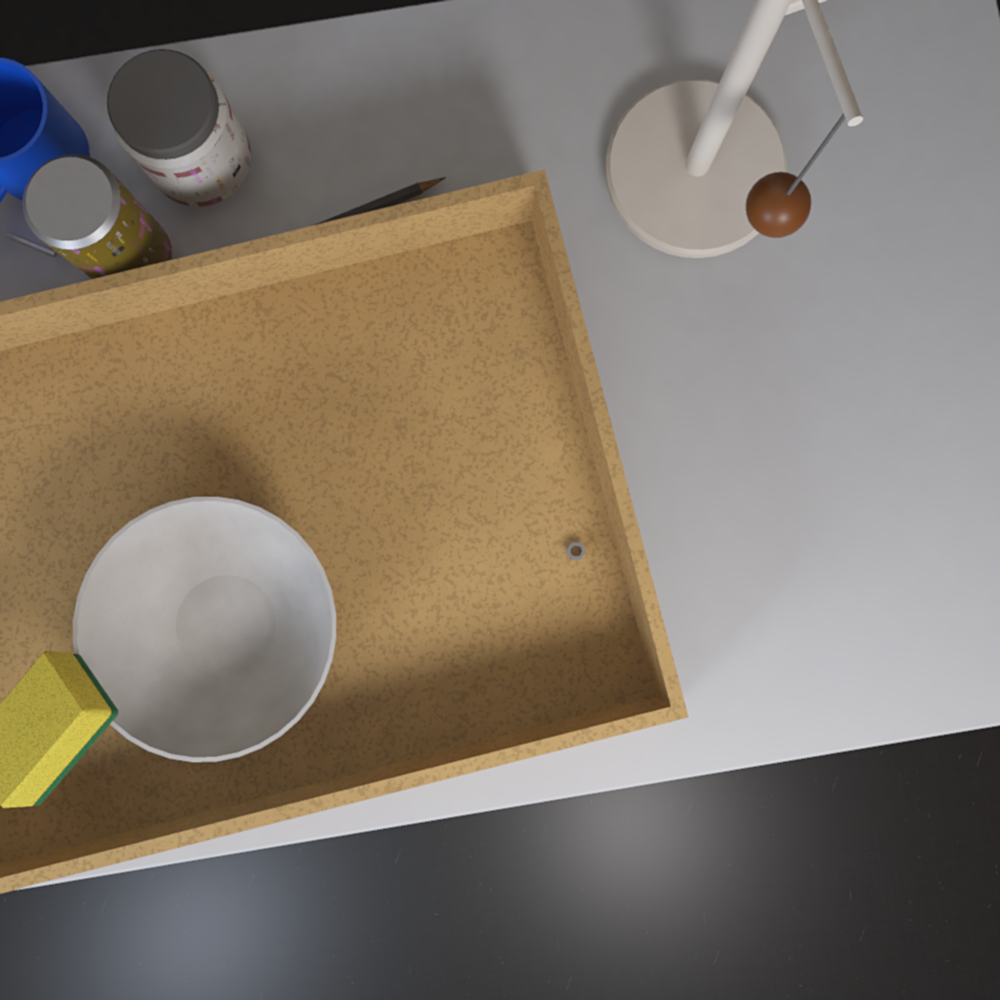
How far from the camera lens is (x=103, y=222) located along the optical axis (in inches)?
28.03

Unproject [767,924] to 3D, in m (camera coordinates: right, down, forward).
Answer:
(0.346, 0.548, 1.375)

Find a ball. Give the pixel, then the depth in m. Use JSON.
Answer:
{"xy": [778, 205], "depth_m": 0.643}

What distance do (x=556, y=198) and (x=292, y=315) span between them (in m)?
0.23

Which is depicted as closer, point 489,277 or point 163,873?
point 489,277

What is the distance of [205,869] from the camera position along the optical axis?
138.1cm

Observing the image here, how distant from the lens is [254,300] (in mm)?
829

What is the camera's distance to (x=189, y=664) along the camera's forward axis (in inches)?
31.51

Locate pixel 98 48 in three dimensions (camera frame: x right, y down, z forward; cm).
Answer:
(-39.0, -43.8, 103.4)

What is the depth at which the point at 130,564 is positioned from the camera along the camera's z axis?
2.551ft

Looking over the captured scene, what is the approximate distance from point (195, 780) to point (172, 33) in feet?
2.32

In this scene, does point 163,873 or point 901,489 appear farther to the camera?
point 163,873

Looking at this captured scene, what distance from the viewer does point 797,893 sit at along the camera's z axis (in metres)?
1.38

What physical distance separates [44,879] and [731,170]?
71.6 cm

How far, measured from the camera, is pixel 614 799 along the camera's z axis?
1389 millimetres

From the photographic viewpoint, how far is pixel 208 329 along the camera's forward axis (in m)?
0.83

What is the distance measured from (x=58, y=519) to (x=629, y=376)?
452 millimetres

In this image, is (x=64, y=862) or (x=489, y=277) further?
(x=489, y=277)
